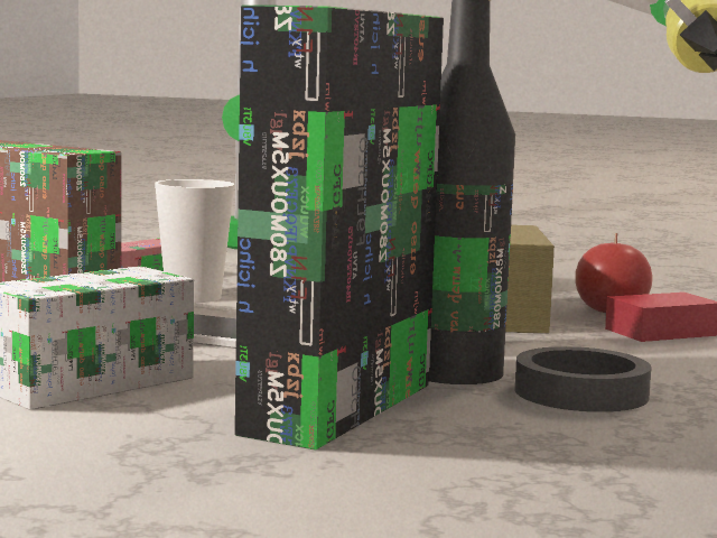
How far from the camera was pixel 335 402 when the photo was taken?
2.679 ft

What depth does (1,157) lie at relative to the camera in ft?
3.44

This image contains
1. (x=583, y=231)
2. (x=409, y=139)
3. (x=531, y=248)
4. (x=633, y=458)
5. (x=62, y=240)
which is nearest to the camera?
(x=633, y=458)

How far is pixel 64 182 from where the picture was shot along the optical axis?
3.321 feet

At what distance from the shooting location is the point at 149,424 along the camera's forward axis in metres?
0.84

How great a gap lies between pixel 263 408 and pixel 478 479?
146 millimetres

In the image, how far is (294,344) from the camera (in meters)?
0.80

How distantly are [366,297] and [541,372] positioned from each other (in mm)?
154

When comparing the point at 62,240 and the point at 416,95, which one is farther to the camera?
the point at 62,240

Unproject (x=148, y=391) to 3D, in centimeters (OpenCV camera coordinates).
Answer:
(-15.0, 8.8, 92.1)

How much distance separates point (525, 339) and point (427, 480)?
0.40 metres

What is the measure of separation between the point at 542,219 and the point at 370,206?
115.5 cm

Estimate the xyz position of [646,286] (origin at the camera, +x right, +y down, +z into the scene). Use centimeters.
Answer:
(27.5, 1.7, 122.9)

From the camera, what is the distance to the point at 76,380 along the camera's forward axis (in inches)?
34.99

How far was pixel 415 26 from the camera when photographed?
2.856 feet

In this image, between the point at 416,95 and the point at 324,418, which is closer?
the point at 324,418

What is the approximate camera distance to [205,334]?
1.07m
